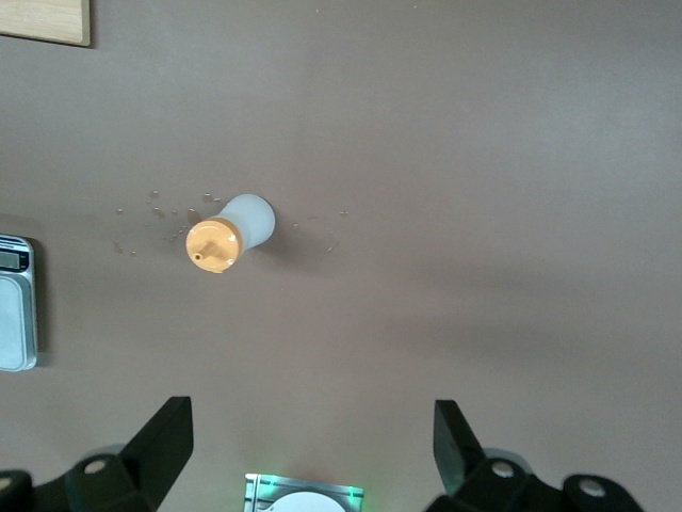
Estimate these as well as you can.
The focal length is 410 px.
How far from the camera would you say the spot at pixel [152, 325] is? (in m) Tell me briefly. Roughly 0.612 m from the viewpoint.
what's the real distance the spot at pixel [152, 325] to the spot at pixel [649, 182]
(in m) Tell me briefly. Somewhere around 0.727 m.
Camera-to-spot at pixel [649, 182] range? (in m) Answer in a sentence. The depth is 0.549 m.
